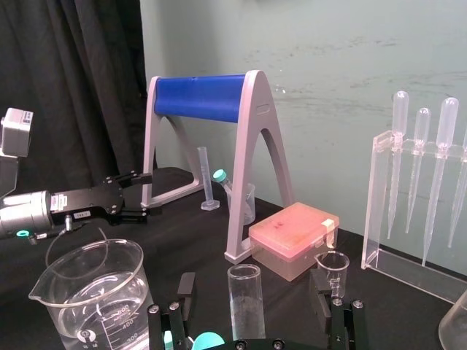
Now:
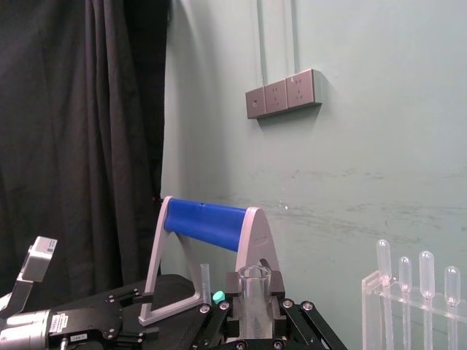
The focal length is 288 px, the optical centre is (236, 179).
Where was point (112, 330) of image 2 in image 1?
[114, 206]
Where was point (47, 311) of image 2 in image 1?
[44, 192]
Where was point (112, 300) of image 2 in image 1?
[109, 181]
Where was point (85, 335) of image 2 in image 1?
[88, 212]
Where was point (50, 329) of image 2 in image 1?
[51, 208]
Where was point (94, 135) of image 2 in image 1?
[58, 17]
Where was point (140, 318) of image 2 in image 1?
[142, 203]
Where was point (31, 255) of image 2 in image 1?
[5, 126]
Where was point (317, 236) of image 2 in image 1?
[317, 119]
